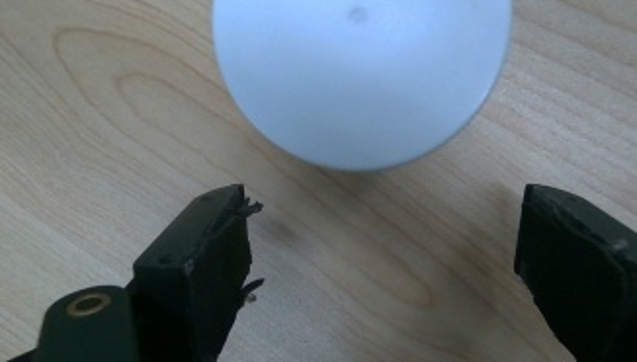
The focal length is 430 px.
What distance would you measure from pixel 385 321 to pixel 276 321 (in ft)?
0.10

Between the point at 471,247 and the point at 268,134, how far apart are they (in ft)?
0.23

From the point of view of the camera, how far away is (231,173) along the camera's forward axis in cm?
11.5

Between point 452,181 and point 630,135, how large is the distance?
4.5cm

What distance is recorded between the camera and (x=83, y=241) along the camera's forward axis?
0.12 m

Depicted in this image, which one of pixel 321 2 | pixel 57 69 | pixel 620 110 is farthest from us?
pixel 57 69

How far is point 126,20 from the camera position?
0.384 feet

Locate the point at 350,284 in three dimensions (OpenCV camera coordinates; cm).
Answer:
(0.9, 2.7, 11.2)

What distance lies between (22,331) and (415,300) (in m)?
0.11

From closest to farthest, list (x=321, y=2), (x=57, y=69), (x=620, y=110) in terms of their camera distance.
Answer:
(x=321, y=2), (x=620, y=110), (x=57, y=69)

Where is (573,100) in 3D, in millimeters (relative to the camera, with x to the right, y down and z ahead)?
(63, -20, 100)

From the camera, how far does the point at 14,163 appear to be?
0.12 meters

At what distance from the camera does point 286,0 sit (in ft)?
0.18

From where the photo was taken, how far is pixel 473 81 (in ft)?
0.17

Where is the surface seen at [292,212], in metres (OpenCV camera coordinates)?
(-0.007, 0.008, 0.113)

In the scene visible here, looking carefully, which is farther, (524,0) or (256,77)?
(524,0)

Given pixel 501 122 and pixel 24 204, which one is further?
pixel 24 204

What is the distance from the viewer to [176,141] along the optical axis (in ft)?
0.38

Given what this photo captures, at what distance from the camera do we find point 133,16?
11.7cm

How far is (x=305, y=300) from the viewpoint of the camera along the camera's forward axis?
114mm

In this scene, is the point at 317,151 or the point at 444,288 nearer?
the point at 317,151

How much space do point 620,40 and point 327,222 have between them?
0.279ft

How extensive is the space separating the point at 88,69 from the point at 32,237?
0.164ft
